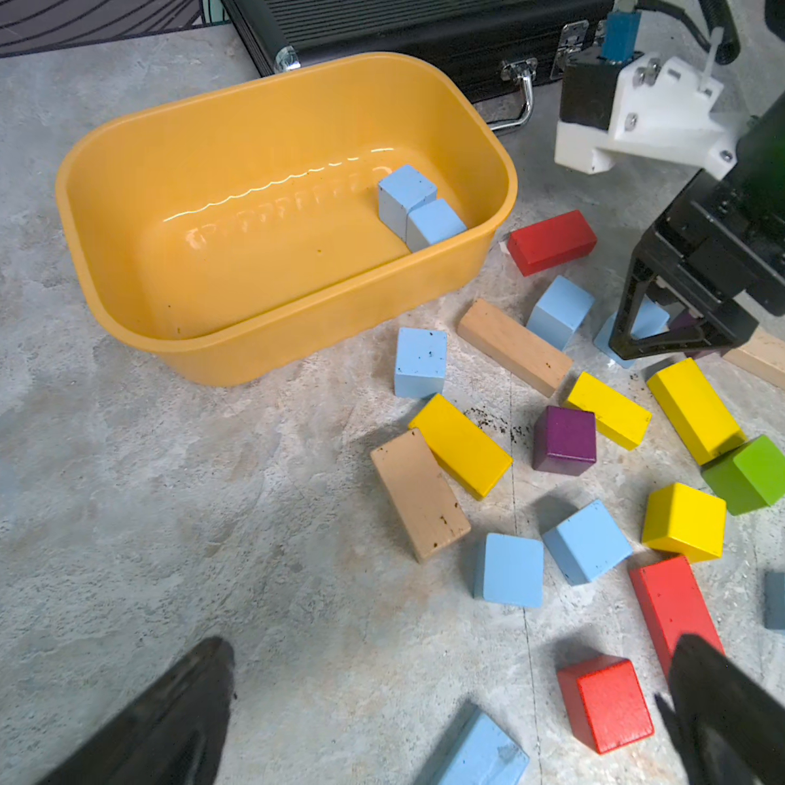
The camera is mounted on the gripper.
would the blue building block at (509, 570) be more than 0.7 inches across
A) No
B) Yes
B
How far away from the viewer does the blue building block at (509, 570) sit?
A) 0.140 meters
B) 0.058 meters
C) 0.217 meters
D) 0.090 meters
C
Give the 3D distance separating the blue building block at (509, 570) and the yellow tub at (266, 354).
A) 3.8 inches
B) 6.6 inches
B
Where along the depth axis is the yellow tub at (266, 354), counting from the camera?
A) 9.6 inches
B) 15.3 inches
A
